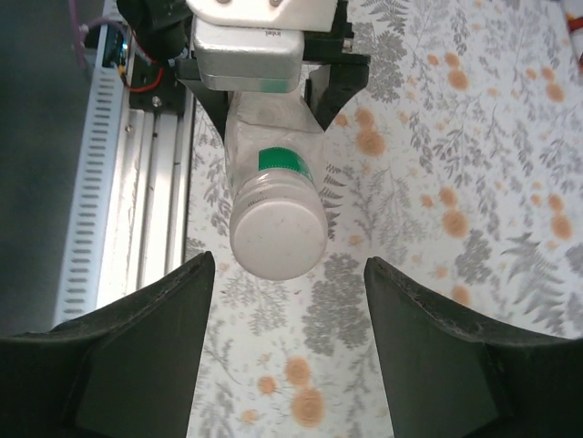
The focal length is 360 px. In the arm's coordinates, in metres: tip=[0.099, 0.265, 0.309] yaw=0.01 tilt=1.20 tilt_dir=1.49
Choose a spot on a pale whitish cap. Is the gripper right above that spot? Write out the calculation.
Pale whitish cap: pixel (278, 227)
Where the gripper would land: (289, 263)
Error right in the picture ≈ -0.007 m
Error up in the picture ≈ 0.011 m
Picture right, in the arm's axes = (cos(yaw), sin(yaw)) = (cos(0.01), sin(0.01)) = (1.000, 0.010)
Picture up, in the arm's axes = (-sin(yaw), cos(yaw)) = (-0.010, 1.000)
Move = error right × picture right + error up × picture up = -0.007 × (1.000, 0.010) + 0.011 × (-0.010, 1.000) = (-0.007, 0.011) m
Target = tip + move = (0.099, 0.265) + (-0.007, 0.011) = (0.092, 0.276) m
Length of the move = √((-0.007)² + 0.011²) = 0.013 m
Lined up (within 0.02 m)? 0.013 < 0.02, so yes
